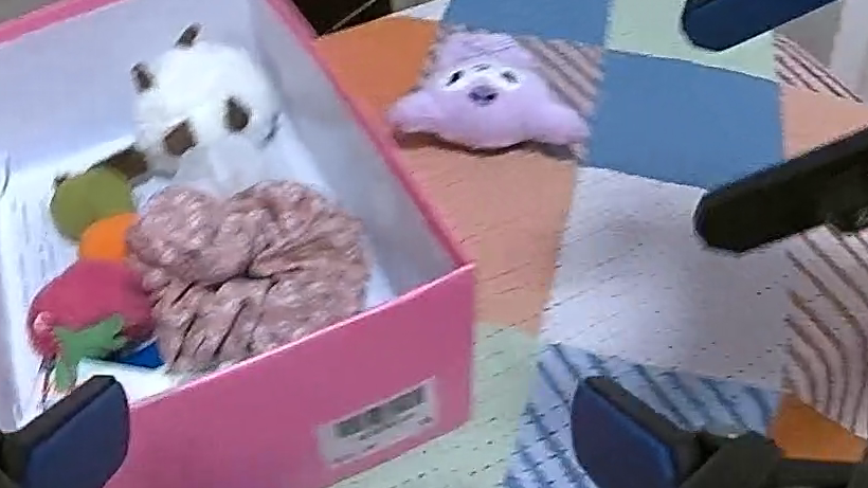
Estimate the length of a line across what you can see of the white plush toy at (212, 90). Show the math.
Physical span ≈ 7.7 cm
Endpoints: (134, 114), (265, 75)
Apparent span = √((265 − 134)² + (114 − 75)²) = 137 px
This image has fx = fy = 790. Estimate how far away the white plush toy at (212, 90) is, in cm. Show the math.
Depth = focal length × physical span ÷ apparent span = 790 × 7.7 ÷ 137 = 44.4 cm
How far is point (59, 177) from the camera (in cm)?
46.7
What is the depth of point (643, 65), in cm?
48.9
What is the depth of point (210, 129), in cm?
42.3
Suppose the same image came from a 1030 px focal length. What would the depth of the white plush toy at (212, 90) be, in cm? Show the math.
Depth = focal length × physical span ÷ apparent span = 1030 × 7.7 ÷ 137 = 57.9 cm
